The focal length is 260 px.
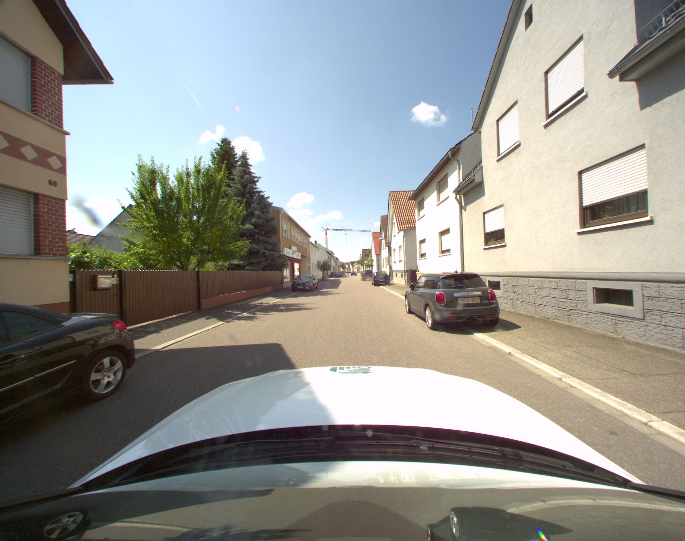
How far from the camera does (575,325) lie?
19.4ft

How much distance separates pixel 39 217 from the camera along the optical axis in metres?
5.30

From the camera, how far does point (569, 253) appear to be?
607cm

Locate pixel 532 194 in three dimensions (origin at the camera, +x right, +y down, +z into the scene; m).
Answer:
(5.22, -2.09, 7.23)

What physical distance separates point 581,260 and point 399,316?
4732mm

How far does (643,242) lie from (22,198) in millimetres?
11750

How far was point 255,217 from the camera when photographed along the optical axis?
18.1m

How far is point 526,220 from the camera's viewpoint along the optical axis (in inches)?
294

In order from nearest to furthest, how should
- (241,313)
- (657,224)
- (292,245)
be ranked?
(657,224) < (241,313) < (292,245)

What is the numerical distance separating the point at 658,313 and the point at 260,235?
763 inches

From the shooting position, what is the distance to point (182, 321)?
849 centimetres

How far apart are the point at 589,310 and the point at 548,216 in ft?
8.19

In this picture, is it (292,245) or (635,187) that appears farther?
(292,245)

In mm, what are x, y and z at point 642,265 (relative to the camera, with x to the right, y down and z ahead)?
(5288, -54, 4584)

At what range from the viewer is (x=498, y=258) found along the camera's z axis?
8.94 m

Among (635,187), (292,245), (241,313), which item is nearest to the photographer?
(635,187)

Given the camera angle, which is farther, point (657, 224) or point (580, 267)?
point (580, 267)

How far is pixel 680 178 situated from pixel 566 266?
2.54m

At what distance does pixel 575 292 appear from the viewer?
19.4ft

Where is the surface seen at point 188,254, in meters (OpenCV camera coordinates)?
(-7.03, -0.62, 11.36)

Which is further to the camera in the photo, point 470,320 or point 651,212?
point 470,320

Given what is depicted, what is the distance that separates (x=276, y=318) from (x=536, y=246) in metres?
8.09

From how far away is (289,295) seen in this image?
56.9ft
